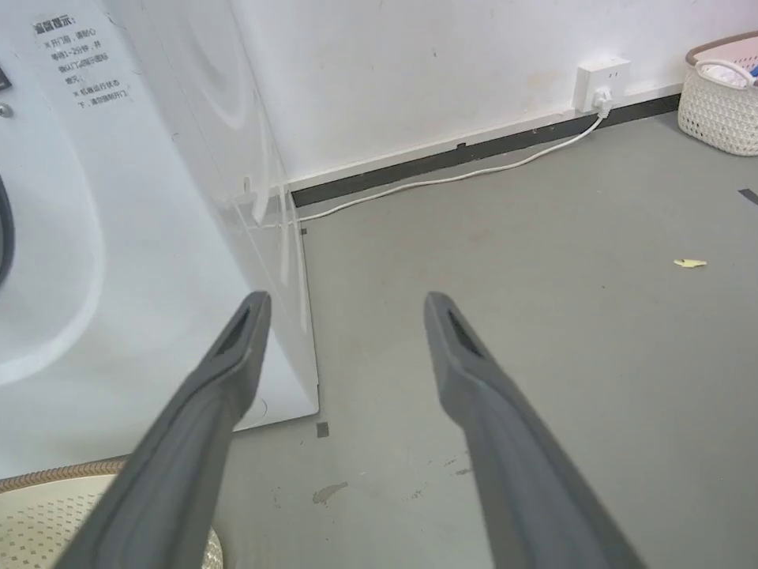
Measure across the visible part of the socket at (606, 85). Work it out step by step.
True span: about 10.7 cm
Endpoints: (576, 81), (626, 89)
Span in pixels = sqrt((626 - 576)^2 + (89 - 81)^2) = 51 px
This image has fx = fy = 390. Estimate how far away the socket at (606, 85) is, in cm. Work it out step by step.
Distance from the camera = focal length * true span / span in pixels = 390 * 10.7 / 51 = 81.8 cm
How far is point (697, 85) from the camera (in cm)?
71.7
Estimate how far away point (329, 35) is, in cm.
68.5
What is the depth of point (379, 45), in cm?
70.4
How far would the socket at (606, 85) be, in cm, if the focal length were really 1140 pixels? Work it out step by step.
Distance from the camera = focal length * true span / span in pixels = 1140 * 10.7 / 51 = 239.2 cm
